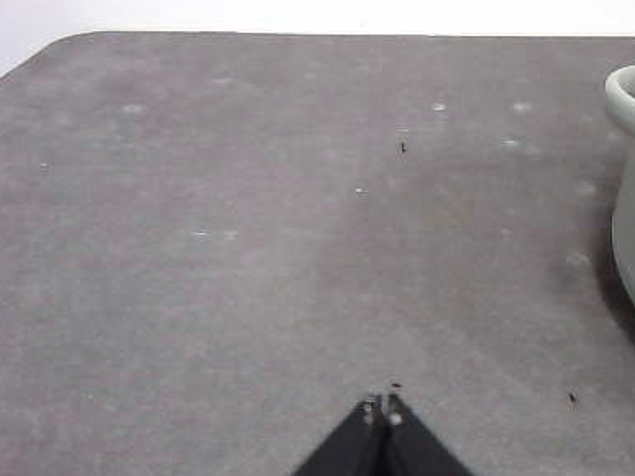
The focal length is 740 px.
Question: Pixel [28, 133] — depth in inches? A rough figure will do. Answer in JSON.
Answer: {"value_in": 22}

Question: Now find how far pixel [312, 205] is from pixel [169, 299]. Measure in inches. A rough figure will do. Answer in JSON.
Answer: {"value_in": 5}

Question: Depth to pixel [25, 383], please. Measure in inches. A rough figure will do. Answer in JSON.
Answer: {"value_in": 13}

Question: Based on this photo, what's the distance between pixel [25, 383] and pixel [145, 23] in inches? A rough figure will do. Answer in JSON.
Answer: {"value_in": 21}

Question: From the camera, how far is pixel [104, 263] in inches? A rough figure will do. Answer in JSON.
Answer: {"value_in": 16}

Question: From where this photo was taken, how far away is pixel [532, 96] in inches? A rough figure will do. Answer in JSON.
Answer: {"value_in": 23}

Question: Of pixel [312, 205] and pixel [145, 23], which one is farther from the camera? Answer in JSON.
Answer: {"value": "pixel [145, 23]"}

